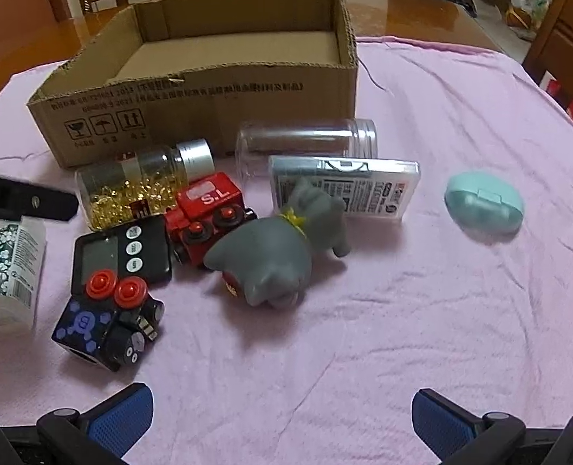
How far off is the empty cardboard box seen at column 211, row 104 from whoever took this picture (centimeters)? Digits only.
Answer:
26.9
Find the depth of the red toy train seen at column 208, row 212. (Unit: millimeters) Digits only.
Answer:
239
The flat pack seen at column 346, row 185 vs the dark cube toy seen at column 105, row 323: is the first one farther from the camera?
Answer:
Yes.
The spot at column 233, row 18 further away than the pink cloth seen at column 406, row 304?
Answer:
Yes.
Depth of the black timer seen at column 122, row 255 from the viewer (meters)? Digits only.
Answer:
0.242
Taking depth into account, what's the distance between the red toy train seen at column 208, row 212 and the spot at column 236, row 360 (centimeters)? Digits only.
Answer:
8.9
